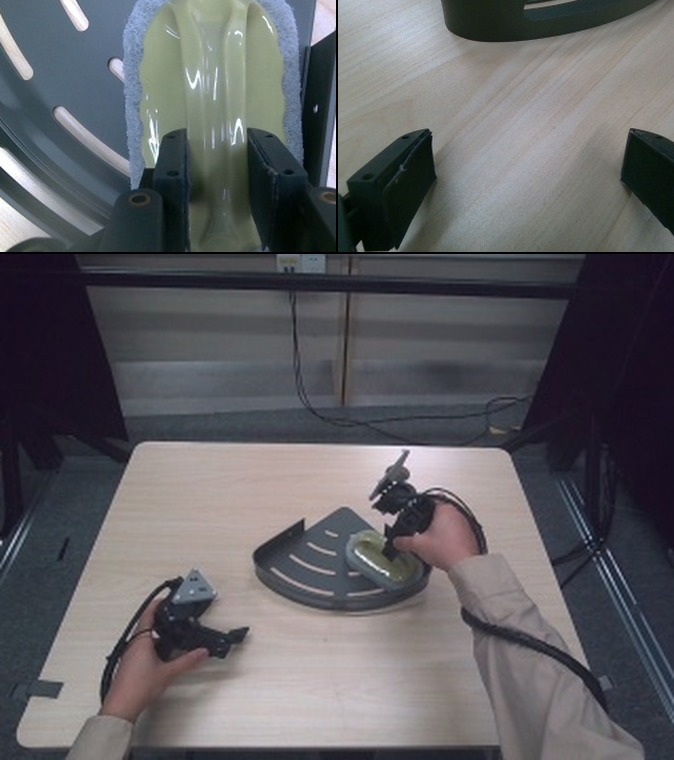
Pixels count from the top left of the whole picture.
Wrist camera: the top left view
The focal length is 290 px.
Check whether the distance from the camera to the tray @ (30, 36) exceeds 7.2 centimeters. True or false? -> true
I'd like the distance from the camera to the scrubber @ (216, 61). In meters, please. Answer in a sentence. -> Measured from the camera, the scrubber @ (216, 61) is 0.095 meters away.
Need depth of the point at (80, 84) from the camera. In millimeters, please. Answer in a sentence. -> The point at (80, 84) appears at a camera distance of 161 millimeters.
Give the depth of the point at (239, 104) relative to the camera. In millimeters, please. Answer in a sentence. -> The depth of the point at (239, 104) is 95 millimeters.
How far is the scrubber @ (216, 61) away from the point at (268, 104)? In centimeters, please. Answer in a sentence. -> The segment joining the scrubber @ (216, 61) and the point at (268, 104) has a length of 3.5 centimeters.
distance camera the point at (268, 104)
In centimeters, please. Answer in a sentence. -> In this image, the depth of the point at (268, 104) is roughly 11.6 centimeters.
